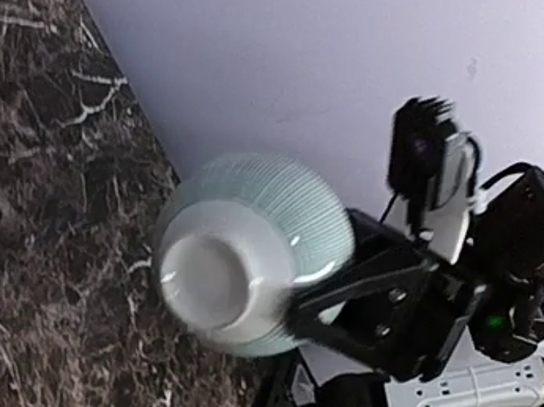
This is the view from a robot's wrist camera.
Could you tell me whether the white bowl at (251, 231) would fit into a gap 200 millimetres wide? Yes
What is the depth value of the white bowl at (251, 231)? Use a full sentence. The camera is separated from the white bowl at (251, 231) by 23.6 centimetres.
